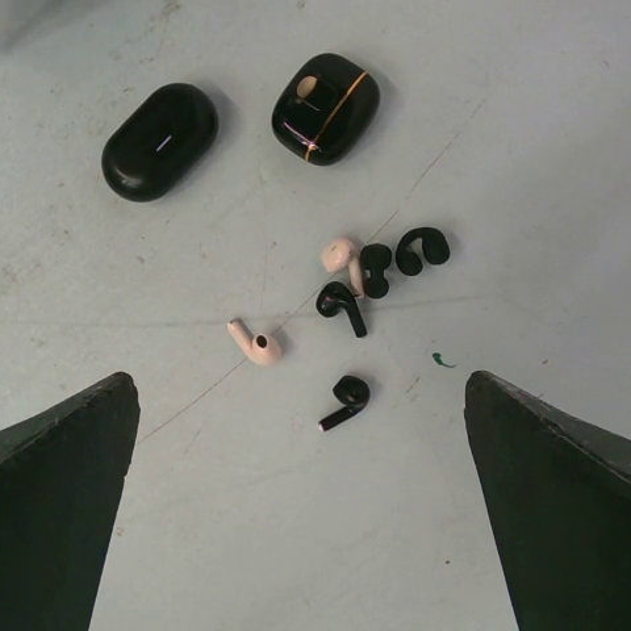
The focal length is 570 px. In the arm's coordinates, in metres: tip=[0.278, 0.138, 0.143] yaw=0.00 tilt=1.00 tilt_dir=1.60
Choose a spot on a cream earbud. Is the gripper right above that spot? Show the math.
Cream earbud: at (259, 347)
Going straight down, the gripper lands at: (313, 384)
Offset right in the image: about -0.025 m
Offset up in the image: about 0.018 m
Image right, in the arm's axes = (cos(yaw), sin(yaw)) = (cos(0.00), sin(0.00)) = (1.000, 0.000)
Image up, in the arm's axes = (-sin(yaw), cos(yaw)) = (0.000, 1.000)
Move = offset right * image right + offset up * image up = -0.025 * (1.000, 0.000) + 0.018 * (0.000, 1.000) = (-0.025, 0.018) m
New position = tip + move = (0.278, 0.138) + (-0.025, 0.018) = (0.253, 0.156) m
Distance to move = sqrt((-0.025)^2 + 0.018^2) = 0.031 m
Lined up (within 0.02 m)? 0.031 >= 0.02, so no
